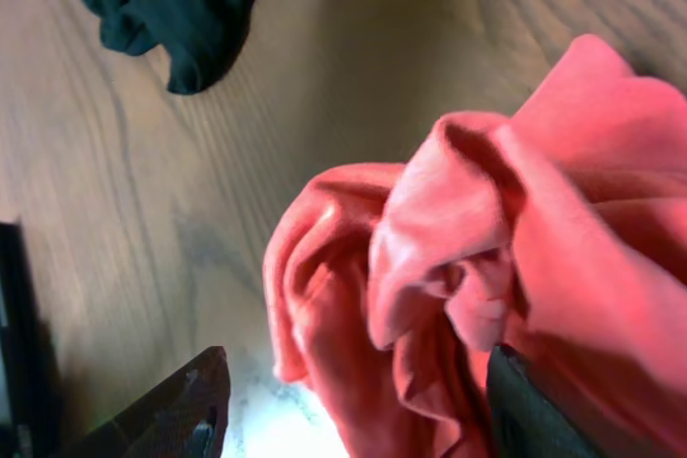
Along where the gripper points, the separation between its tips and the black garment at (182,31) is 22.9 cm.
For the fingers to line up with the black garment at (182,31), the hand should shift 11.6 cm left.
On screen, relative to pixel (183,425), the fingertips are higher.
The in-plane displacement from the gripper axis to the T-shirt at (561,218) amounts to 4.2 cm right and 3.8 cm up.
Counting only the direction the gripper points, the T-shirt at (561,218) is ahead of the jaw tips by 0.6 cm.
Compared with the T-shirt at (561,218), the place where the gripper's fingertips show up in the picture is lower.
